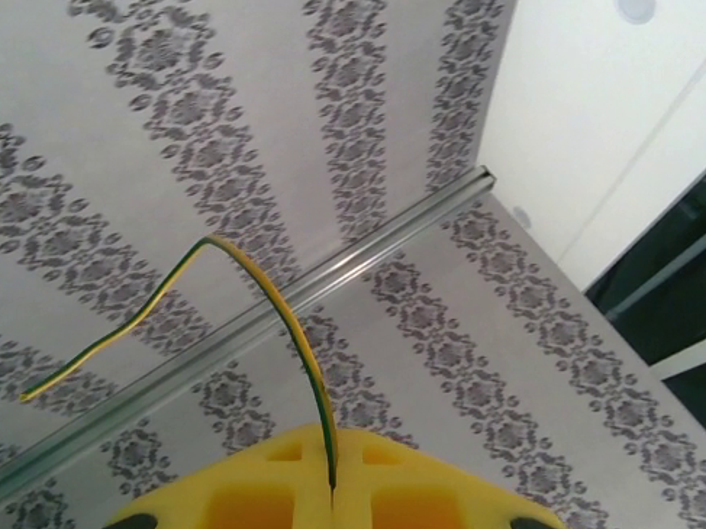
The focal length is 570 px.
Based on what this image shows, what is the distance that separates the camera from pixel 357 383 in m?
0.734

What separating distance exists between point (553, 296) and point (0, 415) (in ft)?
2.191

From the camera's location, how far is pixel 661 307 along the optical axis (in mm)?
3026

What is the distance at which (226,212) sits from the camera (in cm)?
53.2

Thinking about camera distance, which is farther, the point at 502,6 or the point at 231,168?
the point at 502,6

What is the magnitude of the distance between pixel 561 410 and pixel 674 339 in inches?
105.60

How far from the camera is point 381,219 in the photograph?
0.770 meters

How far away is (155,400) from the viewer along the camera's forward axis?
72.5 centimetres

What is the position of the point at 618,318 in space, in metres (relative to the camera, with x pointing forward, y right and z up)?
(3.131, 1.427, -0.288)

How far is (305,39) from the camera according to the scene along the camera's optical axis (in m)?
0.412

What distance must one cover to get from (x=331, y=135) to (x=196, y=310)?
0.887 ft

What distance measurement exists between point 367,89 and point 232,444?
1.524ft

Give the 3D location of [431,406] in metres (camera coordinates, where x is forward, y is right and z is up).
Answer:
(0.719, 0.097, -0.176)

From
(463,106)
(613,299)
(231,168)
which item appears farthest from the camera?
(613,299)

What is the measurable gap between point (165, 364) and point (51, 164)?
41.3cm

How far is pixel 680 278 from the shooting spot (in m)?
2.885

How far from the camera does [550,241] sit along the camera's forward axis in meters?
2.318

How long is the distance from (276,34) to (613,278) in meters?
3.020

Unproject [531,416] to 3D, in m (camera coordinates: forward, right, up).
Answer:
(0.709, 0.217, -0.186)

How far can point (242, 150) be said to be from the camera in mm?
473

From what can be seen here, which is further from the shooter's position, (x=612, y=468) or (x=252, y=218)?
(x=612, y=468)

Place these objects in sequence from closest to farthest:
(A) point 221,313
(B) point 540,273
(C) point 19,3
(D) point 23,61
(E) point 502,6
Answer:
(C) point 19,3 < (D) point 23,61 < (E) point 502,6 < (A) point 221,313 < (B) point 540,273

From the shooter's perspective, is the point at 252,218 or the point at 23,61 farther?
the point at 252,218
